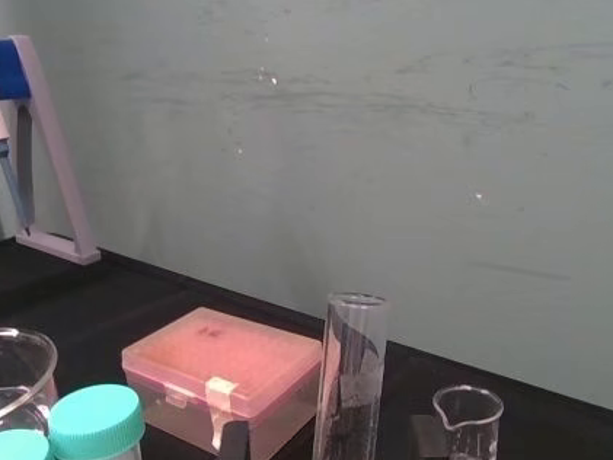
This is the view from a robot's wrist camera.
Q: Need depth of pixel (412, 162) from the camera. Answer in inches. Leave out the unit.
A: 29.7
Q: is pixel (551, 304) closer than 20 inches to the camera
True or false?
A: false
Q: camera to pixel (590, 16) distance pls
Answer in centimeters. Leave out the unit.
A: 58.4
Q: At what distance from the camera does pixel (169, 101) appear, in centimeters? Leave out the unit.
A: 102.1
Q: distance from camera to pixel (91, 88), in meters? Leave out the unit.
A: 1.158
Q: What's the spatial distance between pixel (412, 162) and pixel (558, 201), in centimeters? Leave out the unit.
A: 18.7
